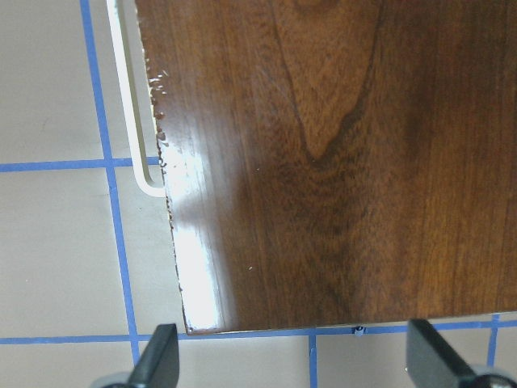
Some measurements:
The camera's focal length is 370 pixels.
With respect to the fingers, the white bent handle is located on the left.
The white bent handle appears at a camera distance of 30.1 cm.
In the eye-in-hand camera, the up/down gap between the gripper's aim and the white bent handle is 4.6 cm up.
